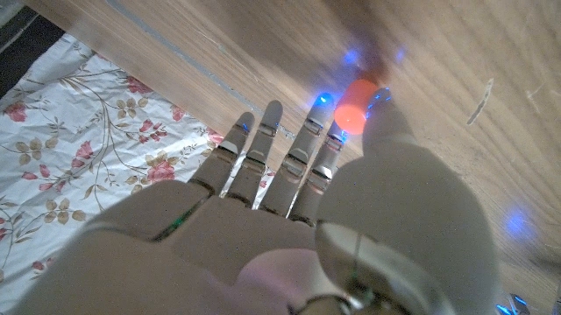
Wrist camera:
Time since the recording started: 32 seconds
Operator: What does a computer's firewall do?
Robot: It monitors network traffic and blocks connections that aren't allowed.
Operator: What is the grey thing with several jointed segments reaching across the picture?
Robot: It is a robotic hand with jointed fingers.
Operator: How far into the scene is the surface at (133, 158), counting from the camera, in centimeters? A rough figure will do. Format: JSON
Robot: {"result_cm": 44}
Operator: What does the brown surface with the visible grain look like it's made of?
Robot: Wood, or a wood-look material.
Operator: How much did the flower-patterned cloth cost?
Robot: I can't tell the cloth's price from the photo.
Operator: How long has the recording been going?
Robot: The recording has been going for 32 seconds.
